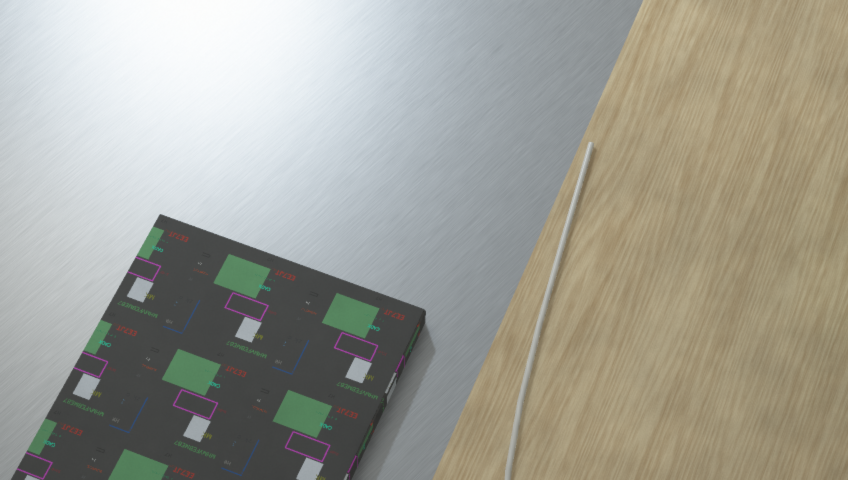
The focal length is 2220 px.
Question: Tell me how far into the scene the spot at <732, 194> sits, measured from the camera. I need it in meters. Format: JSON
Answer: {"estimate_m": 1.30}

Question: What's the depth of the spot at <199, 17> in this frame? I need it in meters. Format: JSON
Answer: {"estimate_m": 1.37}

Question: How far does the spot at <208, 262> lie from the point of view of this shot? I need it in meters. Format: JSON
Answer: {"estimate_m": 1.26}

